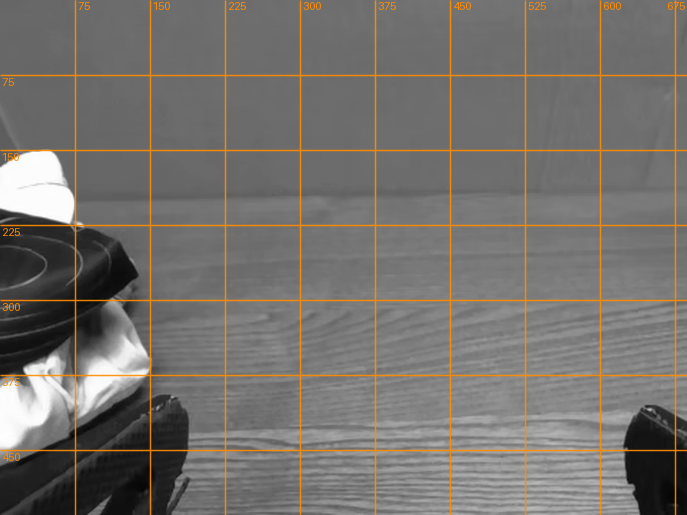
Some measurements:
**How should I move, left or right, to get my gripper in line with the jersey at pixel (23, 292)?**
left

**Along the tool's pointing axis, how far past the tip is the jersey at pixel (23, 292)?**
133 mm

